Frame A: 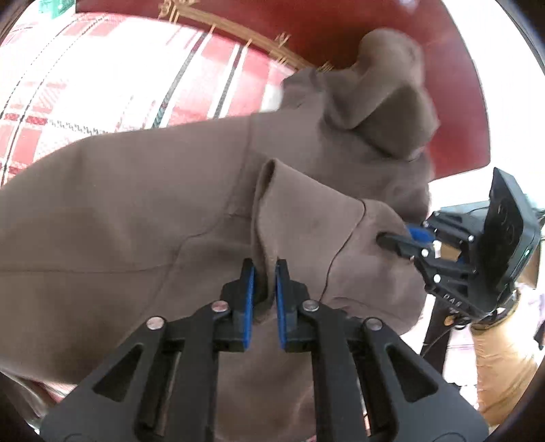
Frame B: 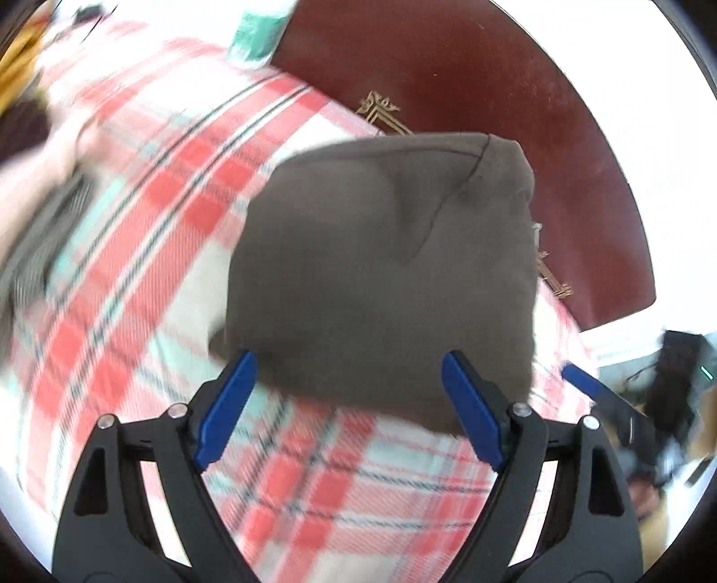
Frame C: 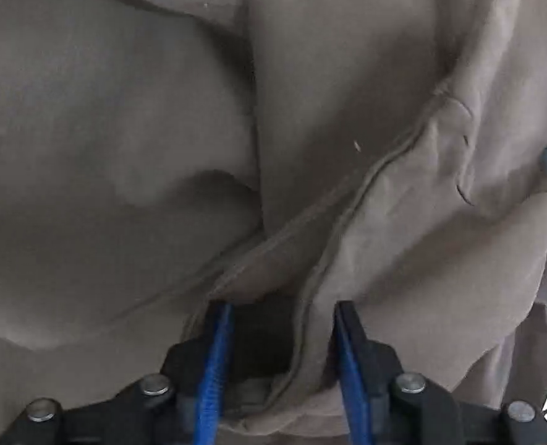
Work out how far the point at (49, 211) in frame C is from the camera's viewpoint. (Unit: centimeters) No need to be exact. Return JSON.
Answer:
{"estimate_cm": 11}
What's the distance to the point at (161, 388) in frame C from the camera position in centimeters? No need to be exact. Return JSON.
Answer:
{"estimate_cm": 7}
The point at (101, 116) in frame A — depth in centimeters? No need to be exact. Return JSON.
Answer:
{"estimate_cm": 11}
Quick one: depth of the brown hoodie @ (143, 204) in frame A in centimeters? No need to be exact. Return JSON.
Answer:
{"estimate_cm": 12}
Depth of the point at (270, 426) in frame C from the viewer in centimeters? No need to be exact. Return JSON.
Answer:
{"estimate_cm": 11}
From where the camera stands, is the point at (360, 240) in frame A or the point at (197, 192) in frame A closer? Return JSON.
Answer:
{"estimate": "point at (197, 192) in frame A"}
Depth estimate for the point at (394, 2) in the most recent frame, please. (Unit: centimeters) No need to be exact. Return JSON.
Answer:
{"estimate_cm": 10}
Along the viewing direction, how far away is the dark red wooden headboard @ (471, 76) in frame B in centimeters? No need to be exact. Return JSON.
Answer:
{"estimate_cm": 23}
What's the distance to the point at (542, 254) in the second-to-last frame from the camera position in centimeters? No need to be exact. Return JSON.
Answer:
{"estimate_cm": 39}
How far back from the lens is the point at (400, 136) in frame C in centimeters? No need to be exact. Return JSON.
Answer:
{"estimate_cm": 11}
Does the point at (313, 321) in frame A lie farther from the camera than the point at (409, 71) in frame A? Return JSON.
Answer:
{"estimate": false}
